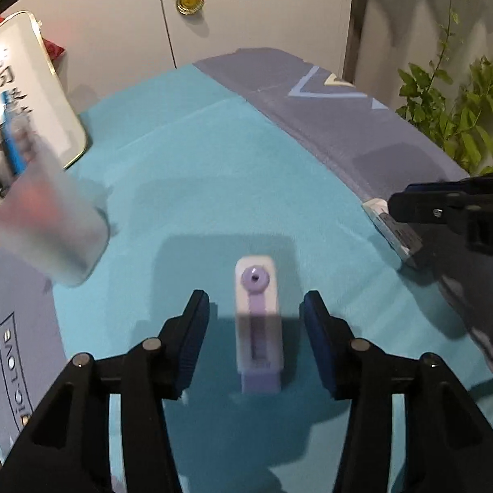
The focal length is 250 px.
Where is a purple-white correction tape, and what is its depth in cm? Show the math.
Location: (259, 340)
Edge pixels: (236, 325), (281, 323)
Apparent span = √((281 − 236)² + (325 − 323)²) = 45 px
Actual span ≈ 2.3 cm
Depth = focal length × actual span ÷ apparent span = 250 × 2.3 ÷ 45 = 12.8 cm
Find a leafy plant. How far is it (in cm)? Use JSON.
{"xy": [457, 130], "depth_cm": 39.0}
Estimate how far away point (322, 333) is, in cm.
8.6
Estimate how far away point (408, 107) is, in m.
0.39
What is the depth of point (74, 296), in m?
0.14
